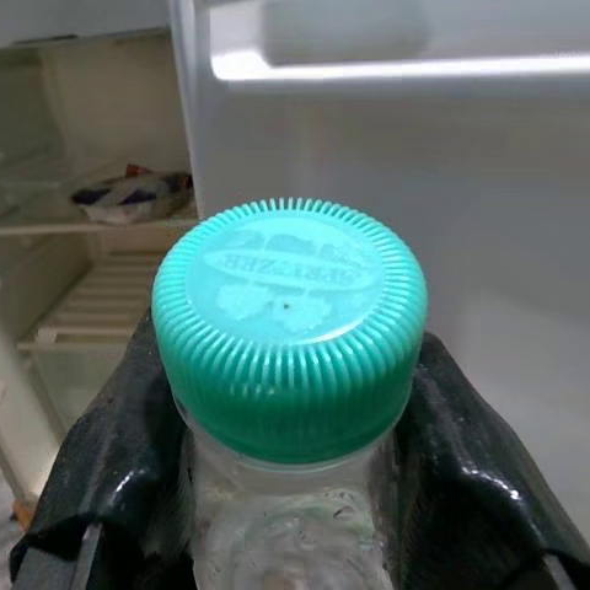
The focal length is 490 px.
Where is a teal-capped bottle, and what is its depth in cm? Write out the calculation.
Position in the image: (289, 301)
Edge pixels: (173, 393), (408, 393)
Size in the image = 408 - 173 = 235 px
Real size ≈ 3.0 cm
Distance from the camera = focal length · real size / size in the image = 490 · 3.0 / 235 = 6.3 cm
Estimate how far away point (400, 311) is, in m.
0.059
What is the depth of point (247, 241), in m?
0.068
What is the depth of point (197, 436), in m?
0.065
